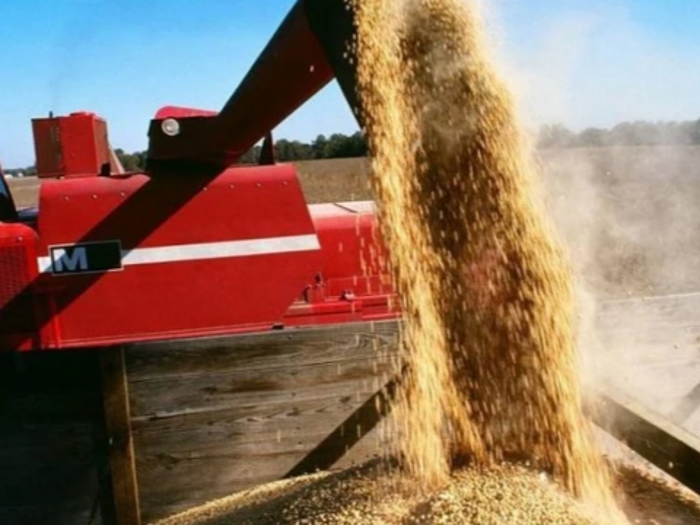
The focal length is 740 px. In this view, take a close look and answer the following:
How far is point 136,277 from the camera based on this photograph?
501cm

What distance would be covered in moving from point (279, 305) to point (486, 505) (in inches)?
118

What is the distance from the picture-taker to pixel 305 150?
33.4 meters

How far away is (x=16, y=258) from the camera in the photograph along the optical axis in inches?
190

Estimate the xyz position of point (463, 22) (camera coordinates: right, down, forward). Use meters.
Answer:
(0.39, -0.83, 2.60)

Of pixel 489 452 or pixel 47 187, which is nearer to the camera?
pixel 489 452

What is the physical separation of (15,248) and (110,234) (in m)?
0.62

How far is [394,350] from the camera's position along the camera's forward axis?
11.3 ft

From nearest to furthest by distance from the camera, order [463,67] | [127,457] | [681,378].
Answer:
[463,67]
[127,457]
[681,378]

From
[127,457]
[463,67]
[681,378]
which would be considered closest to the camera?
[463,67]

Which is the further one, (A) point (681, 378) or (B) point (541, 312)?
(A) point (681, 378)

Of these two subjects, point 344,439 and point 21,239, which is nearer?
point 344,439

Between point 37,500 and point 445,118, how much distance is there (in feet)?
7.76

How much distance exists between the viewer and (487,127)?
2.60 meters

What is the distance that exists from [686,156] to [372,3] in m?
38.7

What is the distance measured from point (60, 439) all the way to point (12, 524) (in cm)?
43

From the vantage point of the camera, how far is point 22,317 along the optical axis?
4967 mm

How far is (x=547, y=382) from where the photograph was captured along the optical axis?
2667 mm

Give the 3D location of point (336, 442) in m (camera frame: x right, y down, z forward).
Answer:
(-0.06, 0.83, 3.41)

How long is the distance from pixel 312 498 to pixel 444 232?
3.70ft

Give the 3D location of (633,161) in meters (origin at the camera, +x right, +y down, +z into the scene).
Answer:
(12.32, -4.41, 33.14)

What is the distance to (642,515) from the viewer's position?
118 inches

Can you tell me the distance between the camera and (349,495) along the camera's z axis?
9.06 ft
